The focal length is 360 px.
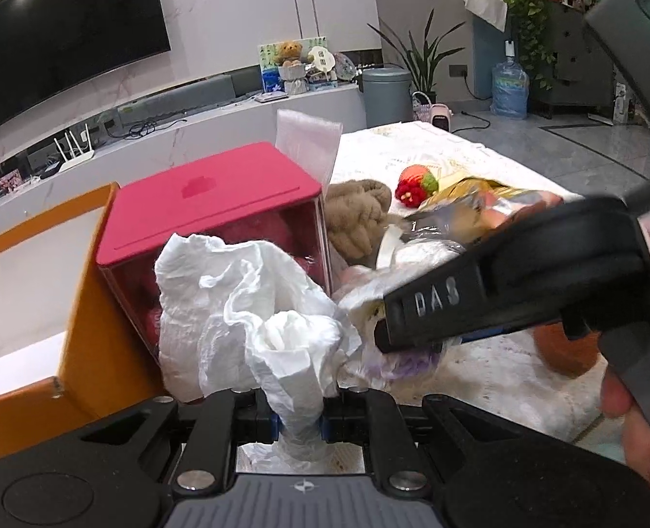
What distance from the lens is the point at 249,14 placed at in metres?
1.52

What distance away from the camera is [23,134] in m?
1.33

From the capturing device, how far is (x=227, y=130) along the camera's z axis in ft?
5.27

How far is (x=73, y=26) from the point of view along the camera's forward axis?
44.01 inches

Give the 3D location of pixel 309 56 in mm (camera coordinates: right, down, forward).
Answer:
(-71, -1109, 1724)

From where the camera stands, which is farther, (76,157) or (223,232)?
(76,157)

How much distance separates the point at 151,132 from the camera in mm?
1546

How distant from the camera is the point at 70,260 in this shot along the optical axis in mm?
277

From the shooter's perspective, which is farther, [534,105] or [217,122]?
[534,105]

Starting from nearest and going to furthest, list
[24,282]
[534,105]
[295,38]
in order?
[24,282]
[295,38]
[534,105]

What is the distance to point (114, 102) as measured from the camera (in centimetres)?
150.0

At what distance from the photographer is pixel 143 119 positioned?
1640 millimetres

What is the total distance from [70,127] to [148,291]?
1.89 metres

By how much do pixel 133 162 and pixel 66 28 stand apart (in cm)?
81.0

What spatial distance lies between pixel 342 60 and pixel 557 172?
1270 mm

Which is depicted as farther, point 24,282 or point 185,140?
point 185,140

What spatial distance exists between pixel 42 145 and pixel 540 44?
10.580ft

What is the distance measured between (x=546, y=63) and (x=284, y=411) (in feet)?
9.68

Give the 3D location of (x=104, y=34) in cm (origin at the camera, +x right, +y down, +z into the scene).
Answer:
(-99.6, -110.2, 122.1)

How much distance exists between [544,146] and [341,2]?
139.7 cm

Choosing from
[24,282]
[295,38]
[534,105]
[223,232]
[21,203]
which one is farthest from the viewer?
[534,105]

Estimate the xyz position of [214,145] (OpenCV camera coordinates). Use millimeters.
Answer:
(-520, -570, 1625)

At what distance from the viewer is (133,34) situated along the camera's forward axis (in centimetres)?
128.5
